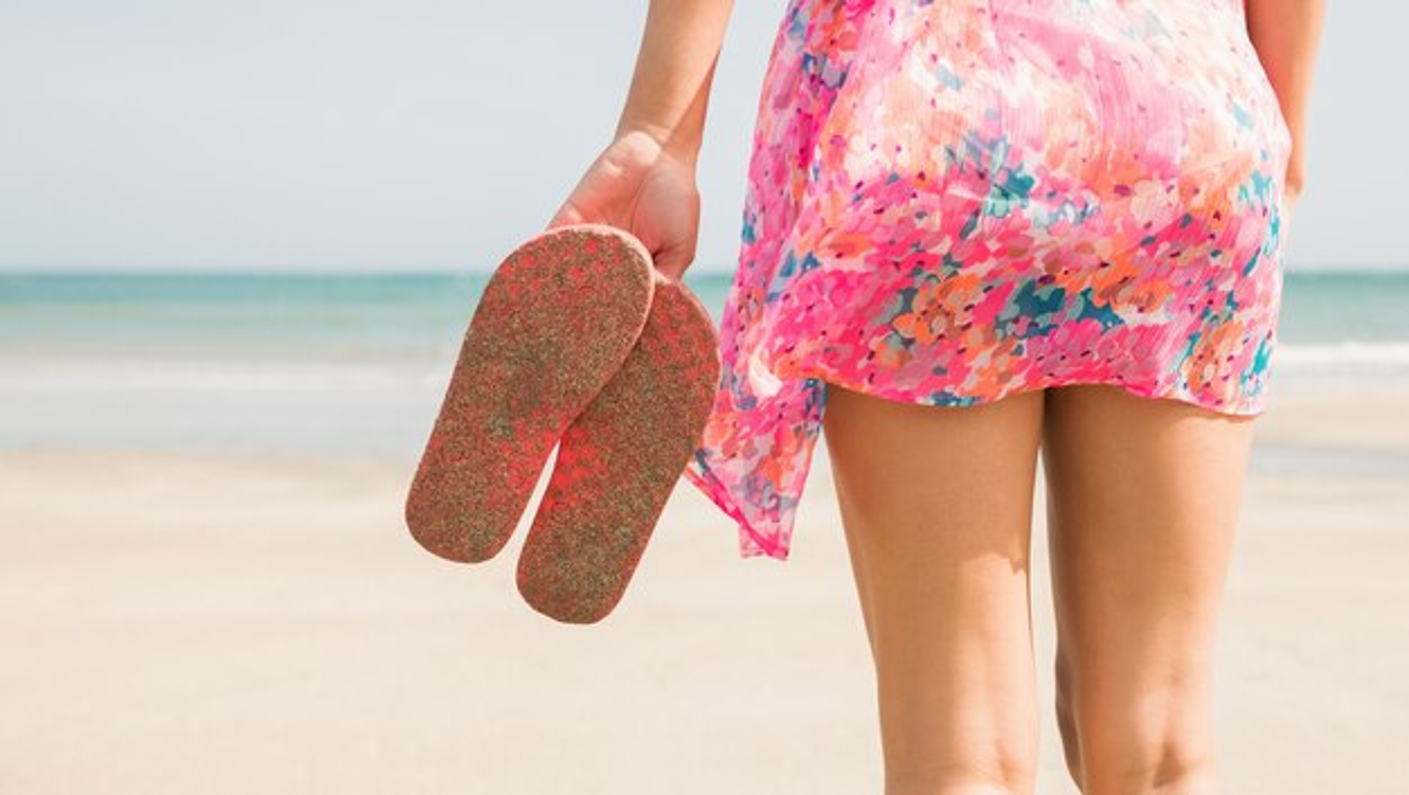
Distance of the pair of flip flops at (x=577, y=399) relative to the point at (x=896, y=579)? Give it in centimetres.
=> Close to 25.4 centimetres.
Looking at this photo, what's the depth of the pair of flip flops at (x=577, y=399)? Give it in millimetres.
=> Approximately 1716 millimetres.
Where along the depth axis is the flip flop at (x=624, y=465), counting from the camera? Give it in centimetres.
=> That's 172.7 centimetres.
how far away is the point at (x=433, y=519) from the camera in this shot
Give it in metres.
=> Estimated at 1.769 metres.
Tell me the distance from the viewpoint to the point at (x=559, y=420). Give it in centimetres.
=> 172.7 centimetres.
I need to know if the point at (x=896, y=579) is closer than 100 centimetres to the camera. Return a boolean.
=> False
